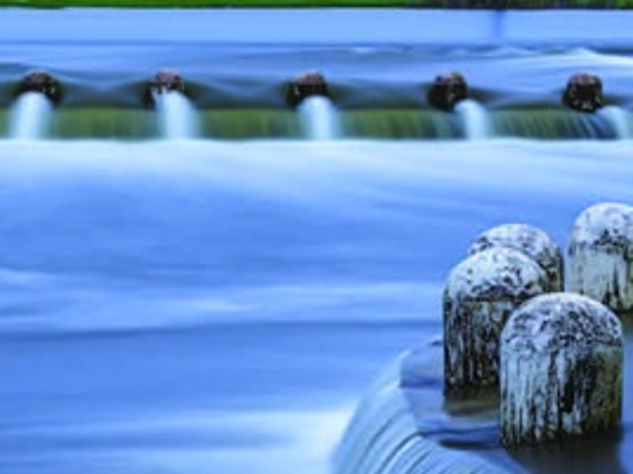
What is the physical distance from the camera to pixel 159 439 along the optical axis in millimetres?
12271

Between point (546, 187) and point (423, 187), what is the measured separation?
1.19 meters

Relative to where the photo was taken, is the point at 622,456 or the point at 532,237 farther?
the point at 532,237

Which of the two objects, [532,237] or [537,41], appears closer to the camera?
[532,237]

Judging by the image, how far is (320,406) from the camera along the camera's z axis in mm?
12981

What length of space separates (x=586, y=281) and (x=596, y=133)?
1452 cm

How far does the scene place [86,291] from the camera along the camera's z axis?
18180 mm

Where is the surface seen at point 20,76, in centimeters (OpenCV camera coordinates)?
(-344, -186, 2896)

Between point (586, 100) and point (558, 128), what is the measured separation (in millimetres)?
910

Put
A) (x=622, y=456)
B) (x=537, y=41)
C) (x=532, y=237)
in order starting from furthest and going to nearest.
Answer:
(x=537, y=41)
(x=532, y=237)
(x=622, y=456)

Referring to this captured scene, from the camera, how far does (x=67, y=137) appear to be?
26834mm

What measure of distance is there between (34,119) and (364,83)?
420 centimetres

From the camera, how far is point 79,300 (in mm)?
17694

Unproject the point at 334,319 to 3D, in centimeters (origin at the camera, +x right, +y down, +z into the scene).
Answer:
(12, 55, 1651)

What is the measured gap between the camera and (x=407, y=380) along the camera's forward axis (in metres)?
11.4

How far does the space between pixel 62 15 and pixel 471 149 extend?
45388mm

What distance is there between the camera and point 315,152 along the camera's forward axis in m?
26.0

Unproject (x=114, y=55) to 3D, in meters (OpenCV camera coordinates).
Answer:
(-3.36, -3.03, 41.59)

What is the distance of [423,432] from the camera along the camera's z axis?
10.1m

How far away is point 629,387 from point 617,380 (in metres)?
1.16

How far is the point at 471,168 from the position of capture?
24.9 metres

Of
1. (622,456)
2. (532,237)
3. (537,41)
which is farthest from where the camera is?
(537,41)
